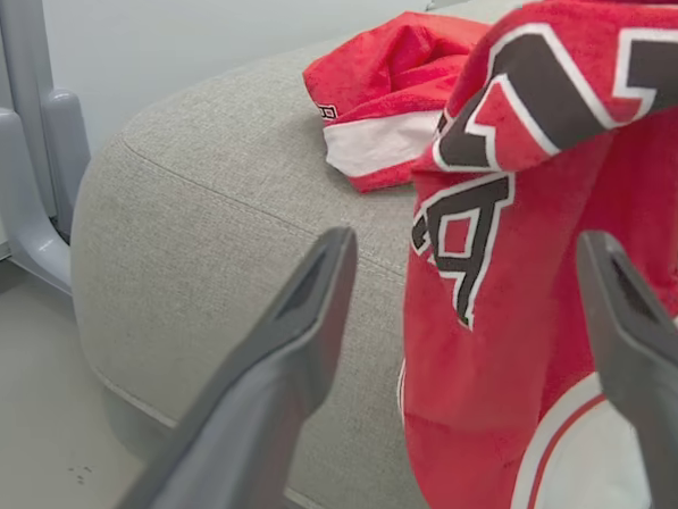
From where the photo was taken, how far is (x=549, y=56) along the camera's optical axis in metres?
0.117

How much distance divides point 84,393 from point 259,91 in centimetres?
38.3

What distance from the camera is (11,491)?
55.3cm

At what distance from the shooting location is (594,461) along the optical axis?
0.728 ft

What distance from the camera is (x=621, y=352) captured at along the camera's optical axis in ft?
0.251

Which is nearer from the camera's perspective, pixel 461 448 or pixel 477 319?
pixel 477 319

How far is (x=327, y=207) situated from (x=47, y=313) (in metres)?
0.494

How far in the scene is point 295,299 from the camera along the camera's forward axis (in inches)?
3.61

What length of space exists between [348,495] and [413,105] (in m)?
0.270

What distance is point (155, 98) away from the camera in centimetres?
77.7

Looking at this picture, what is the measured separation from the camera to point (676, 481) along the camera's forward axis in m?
0.063

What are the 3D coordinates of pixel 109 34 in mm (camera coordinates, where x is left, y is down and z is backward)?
(263, -257, -684)

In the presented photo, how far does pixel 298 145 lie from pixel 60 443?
1.307ft

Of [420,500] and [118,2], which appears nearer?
[420,500]

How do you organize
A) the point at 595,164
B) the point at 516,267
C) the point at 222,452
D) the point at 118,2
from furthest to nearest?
the point at 118,2 > the point at 516,267 > the point at 595,164 > the point at 222,452

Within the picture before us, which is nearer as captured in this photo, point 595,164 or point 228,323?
point 595,164

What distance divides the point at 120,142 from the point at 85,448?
319mm

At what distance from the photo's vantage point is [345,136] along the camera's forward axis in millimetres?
345

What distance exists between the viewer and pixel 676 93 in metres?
0.107

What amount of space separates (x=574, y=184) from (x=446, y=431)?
129 millimetres

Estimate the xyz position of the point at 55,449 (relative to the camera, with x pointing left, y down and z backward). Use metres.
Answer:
(0.263, 0.183, -0.587)

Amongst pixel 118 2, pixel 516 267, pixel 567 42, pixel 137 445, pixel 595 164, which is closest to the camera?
pixel 567 42

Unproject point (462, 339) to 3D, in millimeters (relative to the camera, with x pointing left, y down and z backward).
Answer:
(-42, 29, -187)
